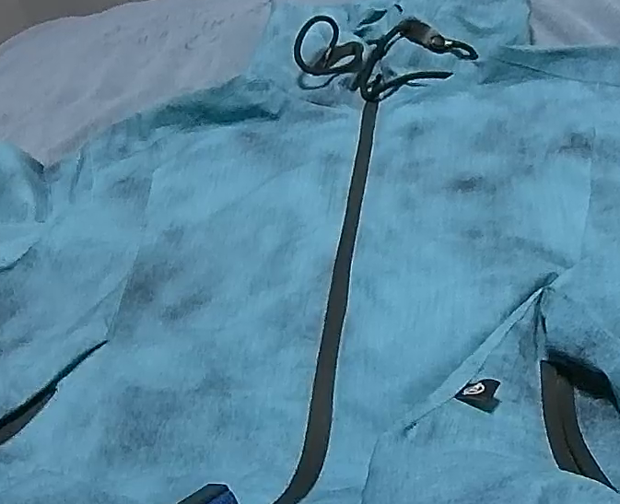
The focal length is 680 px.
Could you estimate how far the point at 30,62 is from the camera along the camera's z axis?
1.04 meters

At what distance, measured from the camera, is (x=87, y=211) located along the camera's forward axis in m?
0.54

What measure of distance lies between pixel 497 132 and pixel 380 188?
0.10 metres

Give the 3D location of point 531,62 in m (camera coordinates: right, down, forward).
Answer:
(0.181, -0.165, 0.550)

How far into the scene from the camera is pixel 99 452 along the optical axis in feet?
1.05

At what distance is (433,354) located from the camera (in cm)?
34.1

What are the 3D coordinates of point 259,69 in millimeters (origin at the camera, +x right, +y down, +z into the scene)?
(-55, -178, 663)

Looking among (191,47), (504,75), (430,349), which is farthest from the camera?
(191,47)

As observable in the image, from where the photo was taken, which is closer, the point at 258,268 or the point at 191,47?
the point at 258,268

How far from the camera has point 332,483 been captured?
29.7cm

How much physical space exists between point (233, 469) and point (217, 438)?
0.070 ft

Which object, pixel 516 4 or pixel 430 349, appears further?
pixel 516 4

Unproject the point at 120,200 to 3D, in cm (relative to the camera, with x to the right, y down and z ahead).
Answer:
(-15.7, -4.3, 54.9)

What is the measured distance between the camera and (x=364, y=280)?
41.0cm

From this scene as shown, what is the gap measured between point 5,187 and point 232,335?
312 millimetres

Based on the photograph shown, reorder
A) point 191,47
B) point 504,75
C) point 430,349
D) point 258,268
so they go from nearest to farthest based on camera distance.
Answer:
point 430,349, point 258,268, point 504,75, point 191,47

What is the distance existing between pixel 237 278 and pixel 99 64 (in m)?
0.60

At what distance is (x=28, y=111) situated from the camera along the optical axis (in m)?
0.83

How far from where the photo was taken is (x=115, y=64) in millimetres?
887

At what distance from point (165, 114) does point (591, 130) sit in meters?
0.38

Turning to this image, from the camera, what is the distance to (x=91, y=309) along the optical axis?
436 mm

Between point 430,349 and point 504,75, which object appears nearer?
point 430,349

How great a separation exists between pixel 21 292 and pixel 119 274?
0.07m
